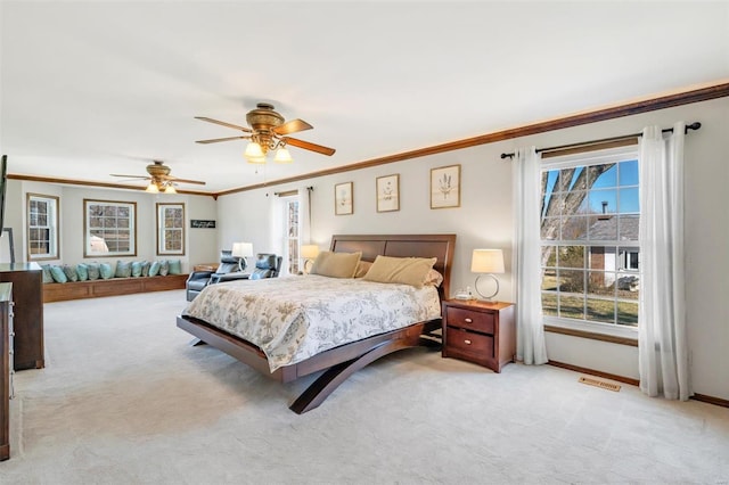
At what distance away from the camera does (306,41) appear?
2.11 metres

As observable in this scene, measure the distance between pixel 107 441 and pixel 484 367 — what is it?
9.95 feet

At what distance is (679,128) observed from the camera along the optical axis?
9.29 ft

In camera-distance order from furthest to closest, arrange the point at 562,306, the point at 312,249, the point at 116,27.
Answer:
the point at 312,249
the point at 562,306
the point at 116,27

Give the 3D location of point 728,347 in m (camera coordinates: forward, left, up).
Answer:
(2.73, -2.75, -0.80)

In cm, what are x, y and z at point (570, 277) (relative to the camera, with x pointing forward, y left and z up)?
(371, -211, -36)

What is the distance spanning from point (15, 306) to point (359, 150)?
13.2ft

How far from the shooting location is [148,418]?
2.52m

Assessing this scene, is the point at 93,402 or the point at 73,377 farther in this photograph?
the point at 73,377

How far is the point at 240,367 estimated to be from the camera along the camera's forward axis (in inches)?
138

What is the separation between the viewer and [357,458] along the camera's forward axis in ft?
6.84

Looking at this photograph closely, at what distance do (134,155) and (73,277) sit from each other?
12.6ft

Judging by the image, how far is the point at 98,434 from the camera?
2305 mm

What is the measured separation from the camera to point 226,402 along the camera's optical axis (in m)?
2.78

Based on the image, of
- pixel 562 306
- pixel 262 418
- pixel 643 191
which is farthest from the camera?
pixel 562 306

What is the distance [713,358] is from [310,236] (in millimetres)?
5227

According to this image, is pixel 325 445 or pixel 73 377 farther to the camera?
pixel 73 377

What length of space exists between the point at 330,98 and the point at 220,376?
2628 millimetres

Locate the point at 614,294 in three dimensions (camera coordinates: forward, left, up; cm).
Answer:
(341, -236, -49)

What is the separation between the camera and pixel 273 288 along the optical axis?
371 cm

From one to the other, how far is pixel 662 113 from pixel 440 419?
304 centimetres

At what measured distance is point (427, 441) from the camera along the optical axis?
7.40 feet

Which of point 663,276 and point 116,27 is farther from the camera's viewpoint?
point 663,276
